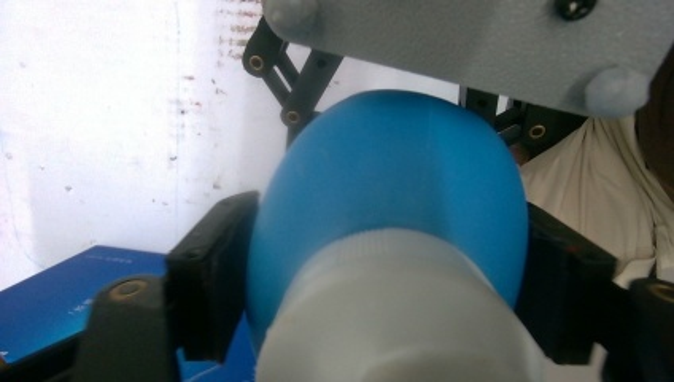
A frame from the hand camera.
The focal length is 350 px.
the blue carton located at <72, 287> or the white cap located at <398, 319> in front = The white cap
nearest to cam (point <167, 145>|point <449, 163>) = Point <449, 163>
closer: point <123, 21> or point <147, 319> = Point <147, 319>
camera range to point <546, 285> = 82 mm
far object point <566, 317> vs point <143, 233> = Point <143, 233>
